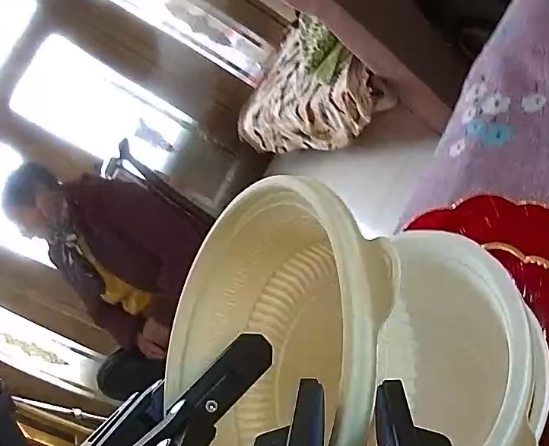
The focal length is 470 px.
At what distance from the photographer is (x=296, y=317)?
0.19m

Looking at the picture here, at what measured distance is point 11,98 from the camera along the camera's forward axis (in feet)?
8.67

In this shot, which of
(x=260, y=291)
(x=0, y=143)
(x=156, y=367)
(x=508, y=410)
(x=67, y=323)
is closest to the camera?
(x=508, y=410)

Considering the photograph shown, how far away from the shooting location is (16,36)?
2.60 metres

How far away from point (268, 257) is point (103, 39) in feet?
10.27

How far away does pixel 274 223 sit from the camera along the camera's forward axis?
0.19 metres

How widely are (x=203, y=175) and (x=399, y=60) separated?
204.6 cm

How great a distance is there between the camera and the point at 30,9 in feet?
8.54

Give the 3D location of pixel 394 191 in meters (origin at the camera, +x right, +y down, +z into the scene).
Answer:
(0.461, -0.125, 1.774)

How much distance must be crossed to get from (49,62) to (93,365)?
2054mm

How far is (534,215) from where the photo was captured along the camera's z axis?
0.727ft

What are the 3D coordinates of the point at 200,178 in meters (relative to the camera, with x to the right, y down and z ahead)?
(-0.508, -0.309, 3.166)

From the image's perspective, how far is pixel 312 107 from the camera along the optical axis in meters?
1.97

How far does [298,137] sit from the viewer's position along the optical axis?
7.739 feet

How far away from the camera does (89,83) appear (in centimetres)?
282.8

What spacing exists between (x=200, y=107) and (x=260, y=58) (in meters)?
0.57

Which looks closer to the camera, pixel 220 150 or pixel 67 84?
pixel 67 84

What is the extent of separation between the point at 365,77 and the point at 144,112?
1.90m

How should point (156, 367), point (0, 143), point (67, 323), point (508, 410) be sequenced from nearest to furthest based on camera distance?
1. point (508, 410)
2. point (156, 367)
3. point (0, 143)
4. point (67, 323)

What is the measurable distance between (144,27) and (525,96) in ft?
10.05

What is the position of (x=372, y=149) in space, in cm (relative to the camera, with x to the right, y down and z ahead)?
(43.4, -33.8, 206.7)

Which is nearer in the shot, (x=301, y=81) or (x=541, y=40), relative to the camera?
(x=541, y=40)

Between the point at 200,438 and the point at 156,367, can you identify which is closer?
the point at 200,438
